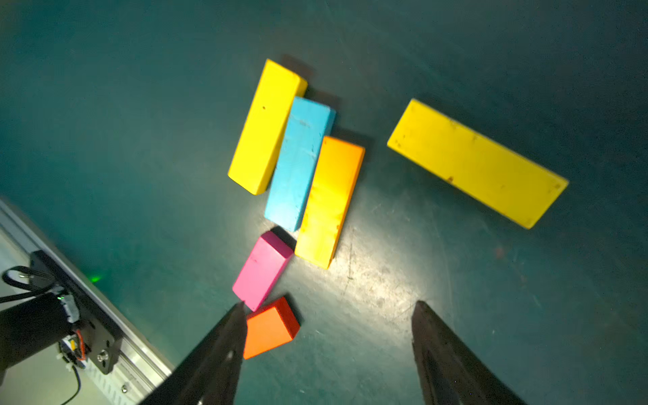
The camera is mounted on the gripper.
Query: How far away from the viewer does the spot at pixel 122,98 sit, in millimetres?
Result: About 242 millimetres.
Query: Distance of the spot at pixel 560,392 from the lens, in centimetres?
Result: The depth is 13.9 centimetres.
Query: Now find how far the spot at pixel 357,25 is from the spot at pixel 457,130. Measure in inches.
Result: Straight line: 3.7 inches.
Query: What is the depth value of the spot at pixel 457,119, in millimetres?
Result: Depth: 142 millimetres.
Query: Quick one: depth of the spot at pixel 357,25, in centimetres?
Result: Close to 15.5 centimetres.
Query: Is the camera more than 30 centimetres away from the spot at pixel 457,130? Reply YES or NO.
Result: NO
